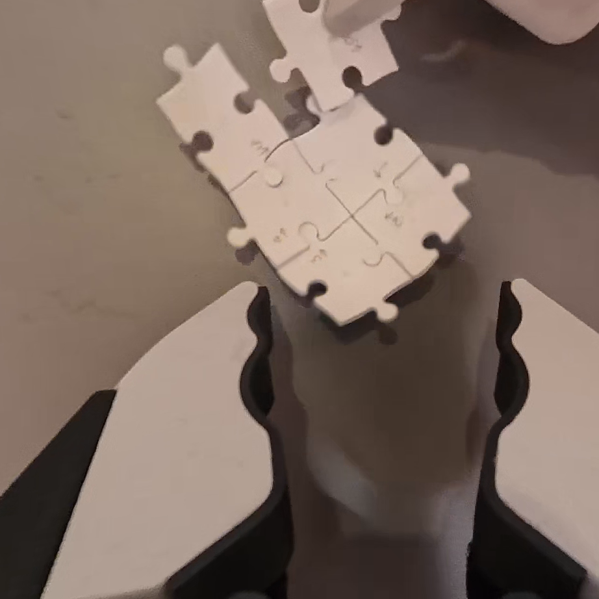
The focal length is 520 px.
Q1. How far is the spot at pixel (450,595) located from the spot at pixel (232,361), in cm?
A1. The Euclidean distance from the spot at pixel (450,595) to the spot at pixel (232,361) measures 10.6 cm.

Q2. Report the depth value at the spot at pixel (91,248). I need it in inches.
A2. The spot at pixel (91,248) lies at roughly 6.2 in from the camera.

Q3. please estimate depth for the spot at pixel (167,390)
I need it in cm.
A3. In camera coordinates, the spot at pixel (167,390) has a depth of 9.5 cm.

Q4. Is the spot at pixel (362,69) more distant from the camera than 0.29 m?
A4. No.

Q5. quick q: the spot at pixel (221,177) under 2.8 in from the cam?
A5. No.

